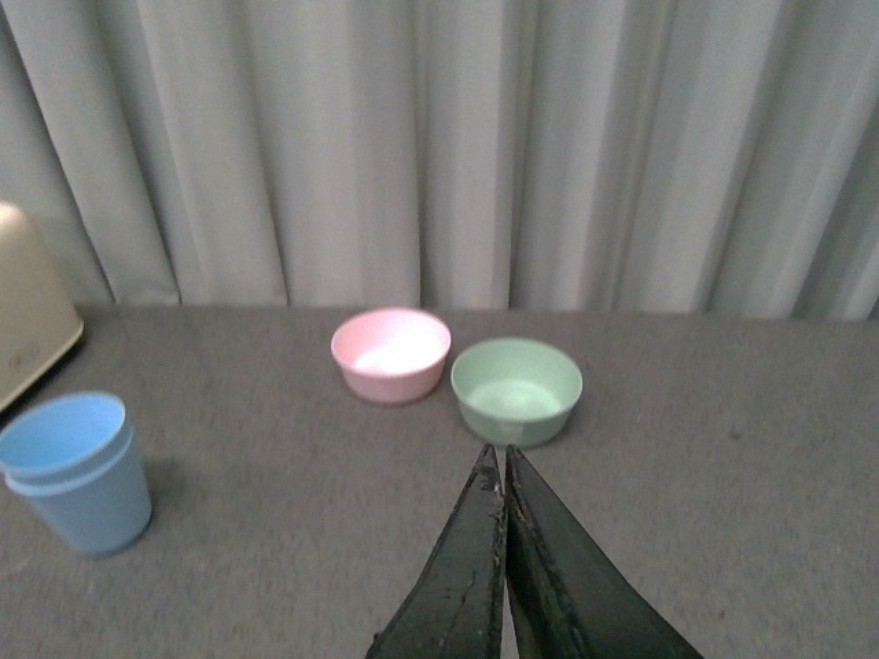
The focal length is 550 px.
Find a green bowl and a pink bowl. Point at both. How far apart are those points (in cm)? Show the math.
Green bowl: pixel (517, 387), depth ≈ 54.6 cm
Pink bowl: pixel (389, 350), depth ≈ 59.8 cm
Offset in the image plane ≈ 13.7 cm
Depth offset = 59.8 − 54.6 = 5.2 cm
Straight-line distance = √(offset in the image plane² + depth offset²) = √(13.7² + 5.2²) = 14.7 cm
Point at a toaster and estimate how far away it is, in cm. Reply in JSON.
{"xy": [41, 323], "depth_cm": 55.8}
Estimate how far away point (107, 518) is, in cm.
37.2
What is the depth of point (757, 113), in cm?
56.9
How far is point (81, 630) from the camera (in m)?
0.35
